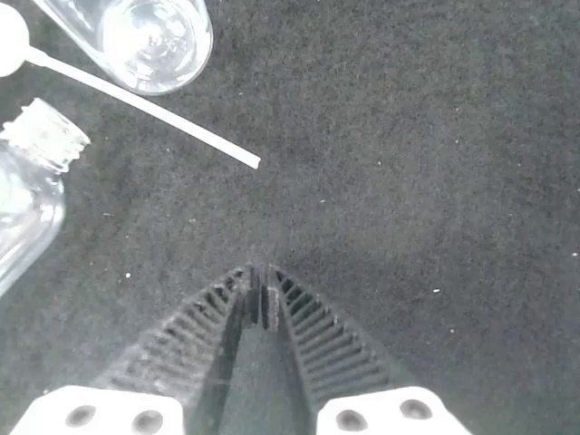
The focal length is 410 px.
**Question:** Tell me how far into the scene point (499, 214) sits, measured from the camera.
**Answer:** 14.0 centimetres

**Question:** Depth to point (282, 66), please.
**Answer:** 14.4 centimetres

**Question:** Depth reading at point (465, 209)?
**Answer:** 14.0 centimetres

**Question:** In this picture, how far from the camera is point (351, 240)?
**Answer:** 14.0 centimetres

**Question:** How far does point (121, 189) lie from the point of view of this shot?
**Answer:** 14.1 centimetres

